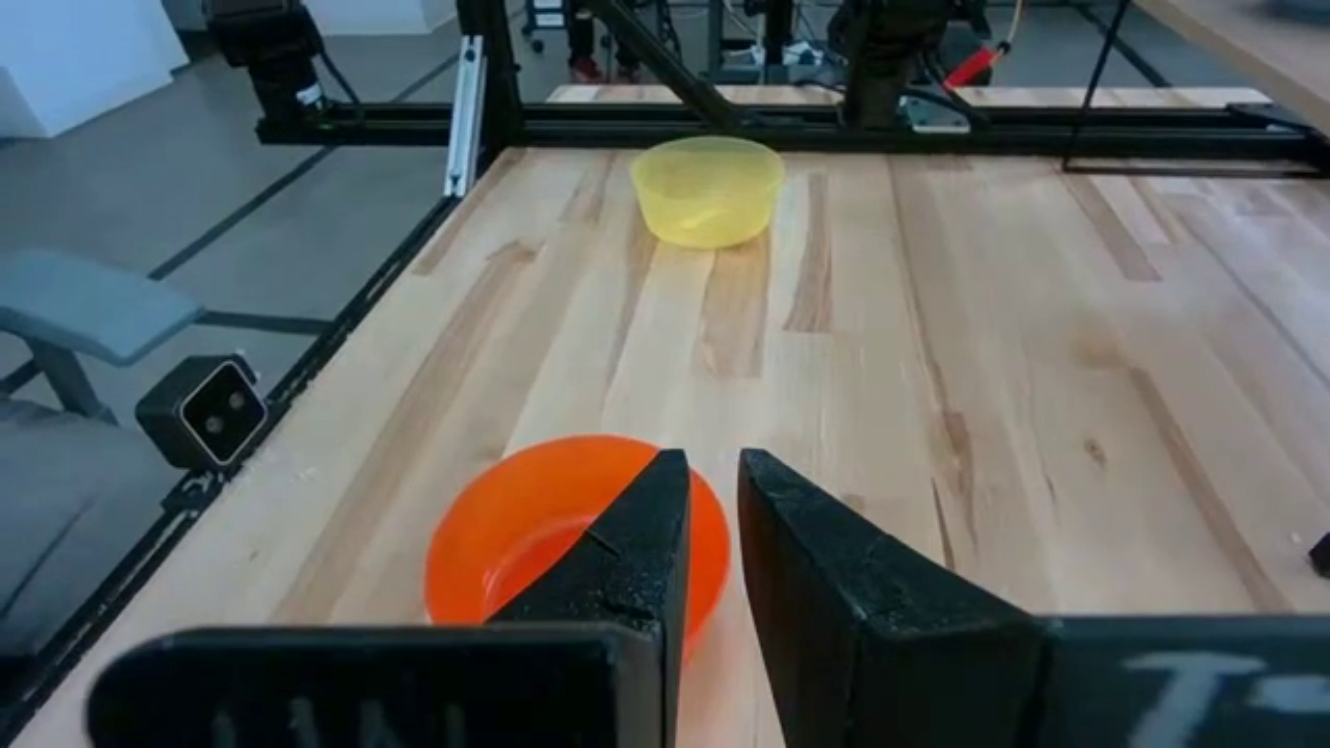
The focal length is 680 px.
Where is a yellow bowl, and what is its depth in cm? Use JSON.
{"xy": [709, 177], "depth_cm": 55.9}
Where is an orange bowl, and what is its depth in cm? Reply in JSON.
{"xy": [524, 510], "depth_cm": 30.9}
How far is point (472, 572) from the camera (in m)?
0.289
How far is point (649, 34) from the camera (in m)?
0.598
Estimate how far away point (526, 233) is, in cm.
54.9
